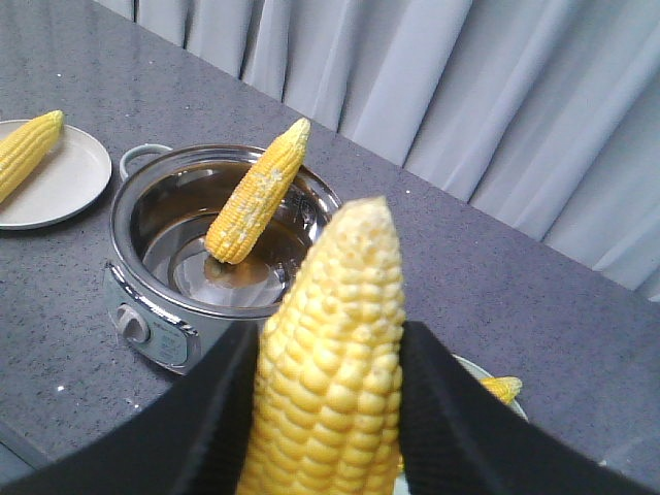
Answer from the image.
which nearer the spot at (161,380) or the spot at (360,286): the spot at (360,286)
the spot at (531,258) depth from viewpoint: 77.7 centimetres
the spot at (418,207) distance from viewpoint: 79.7 centimetres
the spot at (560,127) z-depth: 71.3 centimetres
